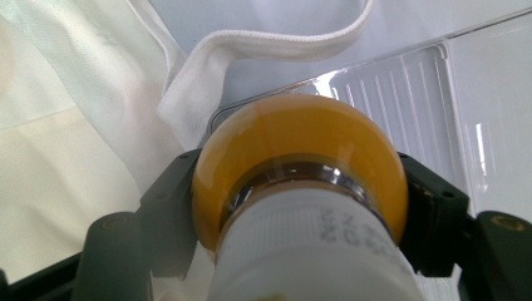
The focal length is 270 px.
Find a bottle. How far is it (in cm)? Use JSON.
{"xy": [300, 205], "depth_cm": 5.9}
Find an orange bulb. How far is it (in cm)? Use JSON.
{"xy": [290, 128], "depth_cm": 7.4}
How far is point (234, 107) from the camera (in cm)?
19.6
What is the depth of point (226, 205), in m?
0.074
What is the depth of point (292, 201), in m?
0.061
